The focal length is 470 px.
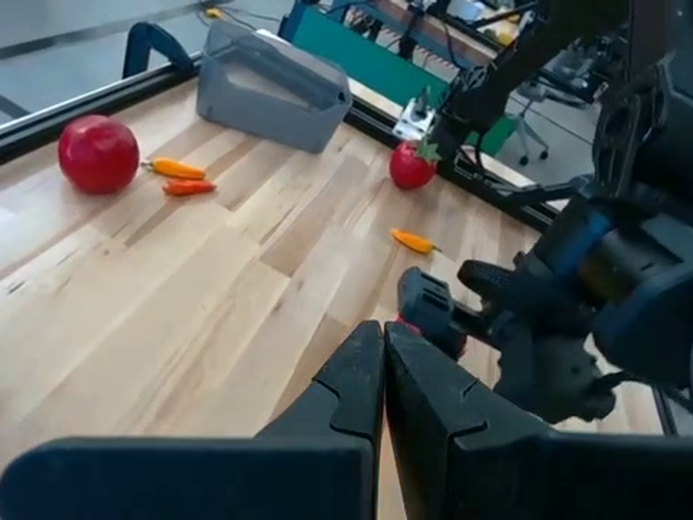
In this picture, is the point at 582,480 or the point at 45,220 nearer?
the point at 582,480

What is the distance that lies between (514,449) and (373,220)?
0.551 metres

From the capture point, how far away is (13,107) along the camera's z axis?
176.1cm

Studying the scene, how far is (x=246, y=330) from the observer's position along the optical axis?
15.63 inches

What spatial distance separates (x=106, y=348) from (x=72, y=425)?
0.195ft

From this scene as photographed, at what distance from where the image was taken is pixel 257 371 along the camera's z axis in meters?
0.373

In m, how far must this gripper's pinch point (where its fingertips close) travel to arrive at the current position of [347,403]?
0.045

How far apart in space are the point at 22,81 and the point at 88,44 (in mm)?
533

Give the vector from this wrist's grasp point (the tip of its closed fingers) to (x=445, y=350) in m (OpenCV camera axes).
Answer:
(0.061, 0.044, 0.224)

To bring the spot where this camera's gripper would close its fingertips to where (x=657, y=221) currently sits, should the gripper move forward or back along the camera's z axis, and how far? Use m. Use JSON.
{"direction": "forward", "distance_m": 0.146}

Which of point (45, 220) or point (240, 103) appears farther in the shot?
point (240, 103)

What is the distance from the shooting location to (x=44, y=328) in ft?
1.077

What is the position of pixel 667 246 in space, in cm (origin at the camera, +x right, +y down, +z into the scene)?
(16.3, -0.7, 23.6)

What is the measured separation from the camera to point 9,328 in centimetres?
31.8

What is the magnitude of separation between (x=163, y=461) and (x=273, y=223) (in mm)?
483

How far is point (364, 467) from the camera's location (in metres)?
0.035

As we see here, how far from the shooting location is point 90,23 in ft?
7.984

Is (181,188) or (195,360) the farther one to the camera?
(181,188)

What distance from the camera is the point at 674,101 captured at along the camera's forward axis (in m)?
0.260

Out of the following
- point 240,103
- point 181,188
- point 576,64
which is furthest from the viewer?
point 576,64

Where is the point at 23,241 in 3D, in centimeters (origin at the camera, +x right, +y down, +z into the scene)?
(-25.8, -1.4, 37.0)

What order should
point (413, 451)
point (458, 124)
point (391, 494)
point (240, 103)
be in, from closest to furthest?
point (413, 451) → point (391, 494) → point (240, 103) → point (458, 124)

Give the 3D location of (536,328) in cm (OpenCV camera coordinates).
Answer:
(12.8, 4.6, 31.6)

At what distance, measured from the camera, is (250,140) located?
23.79 inches

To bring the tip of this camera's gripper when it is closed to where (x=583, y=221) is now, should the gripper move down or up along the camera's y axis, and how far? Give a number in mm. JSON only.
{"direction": "up", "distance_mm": 44}

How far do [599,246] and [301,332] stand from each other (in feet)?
0.824

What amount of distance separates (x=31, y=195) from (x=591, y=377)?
46.2 cm
